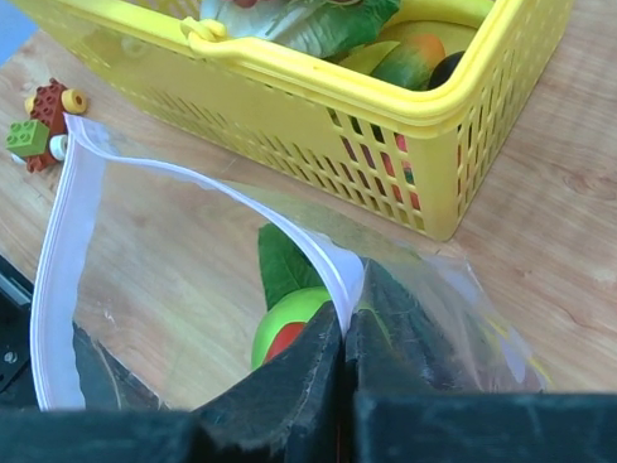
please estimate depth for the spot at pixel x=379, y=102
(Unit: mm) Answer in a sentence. The spot at pixel x=379, y=102 is at a depth of 248 mm.
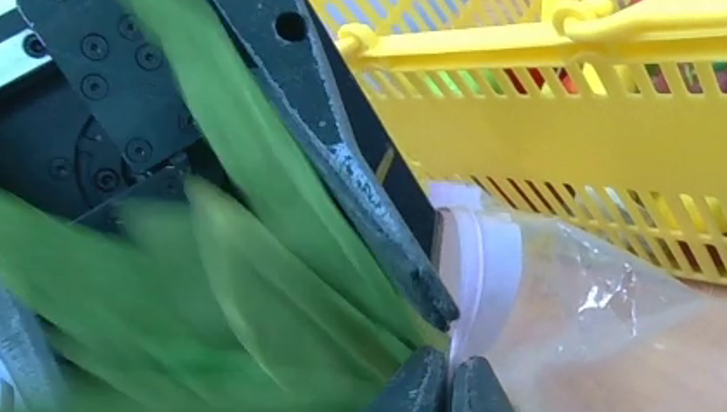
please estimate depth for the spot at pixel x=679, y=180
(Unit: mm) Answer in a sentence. The spot at pixel x=679, y=180 is at a depth of 367 mm.
